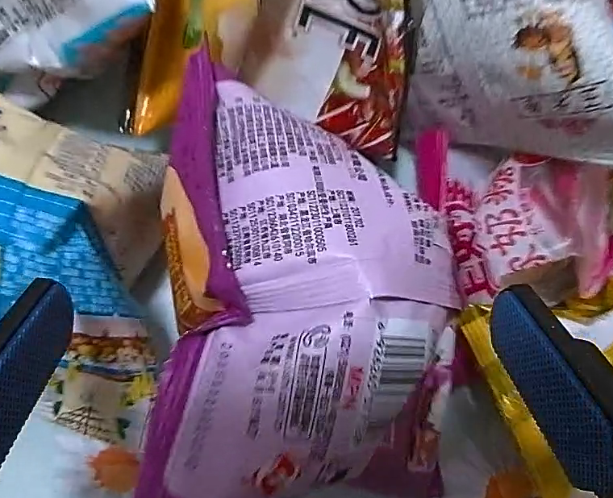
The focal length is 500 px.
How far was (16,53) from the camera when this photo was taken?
0.488 ft

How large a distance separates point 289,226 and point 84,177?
0.219 feet

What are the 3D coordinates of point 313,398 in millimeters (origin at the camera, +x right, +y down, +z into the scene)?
(2, 34, 108)

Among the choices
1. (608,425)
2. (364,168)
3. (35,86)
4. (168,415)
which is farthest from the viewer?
(35,86)

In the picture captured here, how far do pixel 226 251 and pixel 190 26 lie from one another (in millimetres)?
90

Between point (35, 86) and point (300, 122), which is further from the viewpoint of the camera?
point (35, 86)

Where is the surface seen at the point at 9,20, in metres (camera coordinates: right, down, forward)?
(-0.109, -0.078, 0.143)

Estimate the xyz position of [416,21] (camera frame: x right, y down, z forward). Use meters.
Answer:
(0.039, -0.076, 0.154)

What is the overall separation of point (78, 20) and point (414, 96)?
12.0cm

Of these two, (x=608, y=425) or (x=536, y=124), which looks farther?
(x=536, y=124)

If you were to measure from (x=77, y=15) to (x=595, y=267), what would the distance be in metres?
0.19

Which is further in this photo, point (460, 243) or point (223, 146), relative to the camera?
point (460, 243)

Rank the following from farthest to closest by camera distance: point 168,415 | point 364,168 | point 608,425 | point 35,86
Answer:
point 35,86
point 364,168
point 168,415
point 608,425

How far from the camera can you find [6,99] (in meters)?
0.15

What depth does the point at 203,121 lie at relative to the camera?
0.389 feet

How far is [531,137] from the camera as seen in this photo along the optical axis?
0.475 feet

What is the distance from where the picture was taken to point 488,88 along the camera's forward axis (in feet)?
0.46

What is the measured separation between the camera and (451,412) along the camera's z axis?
0.17 m

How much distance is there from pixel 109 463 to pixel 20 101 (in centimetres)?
14.2

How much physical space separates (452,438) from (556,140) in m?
0.11

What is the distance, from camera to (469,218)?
169mm

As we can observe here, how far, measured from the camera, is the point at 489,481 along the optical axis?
0.17 metres

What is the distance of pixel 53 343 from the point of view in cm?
9.5
